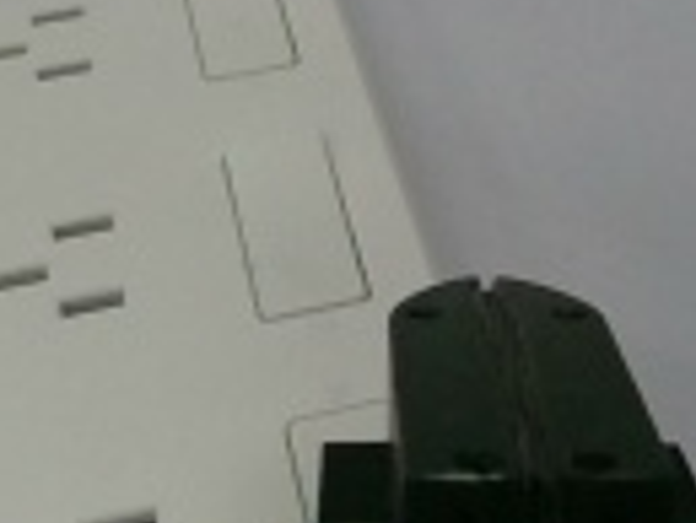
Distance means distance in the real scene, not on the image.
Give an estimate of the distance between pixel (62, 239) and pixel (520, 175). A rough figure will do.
7 cm
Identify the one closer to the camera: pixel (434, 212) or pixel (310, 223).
pixel (310, 223)
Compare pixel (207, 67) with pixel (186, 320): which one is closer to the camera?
pixel (186, 320)
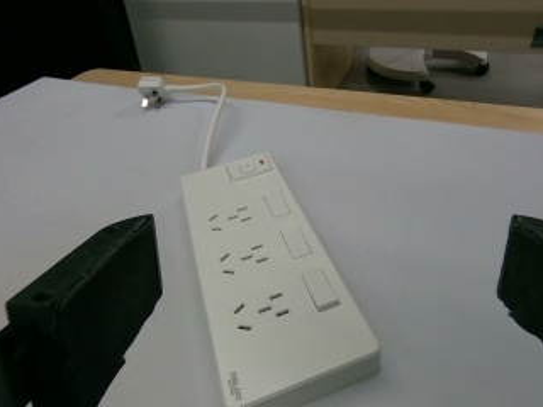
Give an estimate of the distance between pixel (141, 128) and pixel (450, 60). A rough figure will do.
189 cm
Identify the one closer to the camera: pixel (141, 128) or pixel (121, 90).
pixel (141, 128)
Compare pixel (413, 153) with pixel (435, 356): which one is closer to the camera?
pixel (435, 356)
